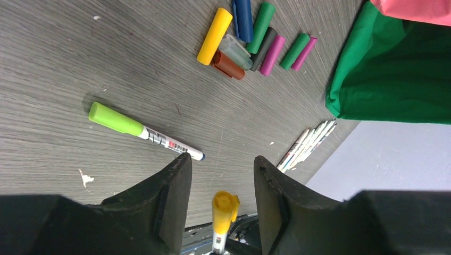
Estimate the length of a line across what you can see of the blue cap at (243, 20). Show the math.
True size: about 1.3 cm
Edges: (234, 21), (251, 20)
Size in the image = sqrt((251 - 234)^2 + (21 - 20)^2) = 17 px
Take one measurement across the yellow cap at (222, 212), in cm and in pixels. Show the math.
True size: about 1.3 cm
Edges: (213, 212), (237, 212)
Size in the image = 237 - 213 = 24 px
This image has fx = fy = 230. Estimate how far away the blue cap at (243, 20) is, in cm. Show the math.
Depth = focal length * true size / size in the image = 230 * 1.3 / 17 = 17.6 cm
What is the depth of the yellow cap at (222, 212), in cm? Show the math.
Depth = focal length * true size / size in the image = 230 * 1.3 / 24 = 12.5 cm
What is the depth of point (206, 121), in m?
0.241
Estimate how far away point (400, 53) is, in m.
0.406
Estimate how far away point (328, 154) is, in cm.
75.9
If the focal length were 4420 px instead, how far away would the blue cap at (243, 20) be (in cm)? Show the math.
Depth = focal length * true size / size in the image = 4420 * 1.3 / 17 = 338.0 cm
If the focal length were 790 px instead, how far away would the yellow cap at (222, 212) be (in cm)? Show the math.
Depth = focal length * true size / size in the image = 790 * 1.3 / 24 = 42.8 cm
